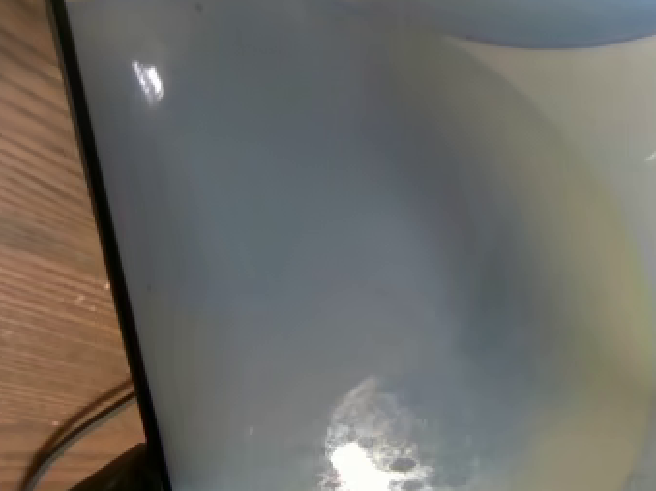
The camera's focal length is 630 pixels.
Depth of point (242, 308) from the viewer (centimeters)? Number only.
7.9

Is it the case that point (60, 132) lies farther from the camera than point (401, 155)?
yes

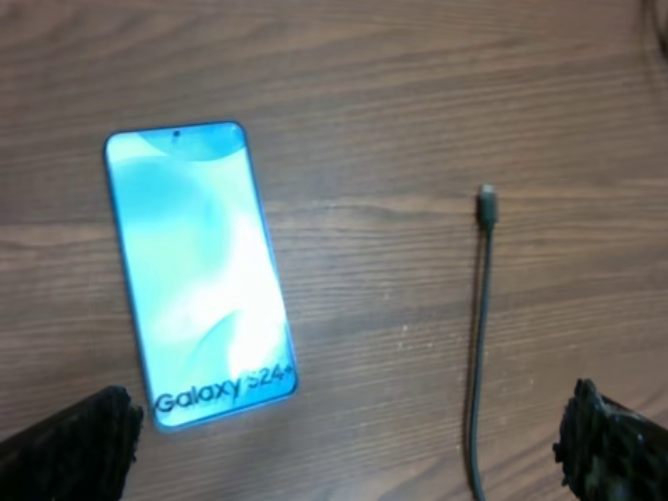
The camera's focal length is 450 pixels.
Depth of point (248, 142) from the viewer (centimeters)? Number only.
27.1

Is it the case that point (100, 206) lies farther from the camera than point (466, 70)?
no

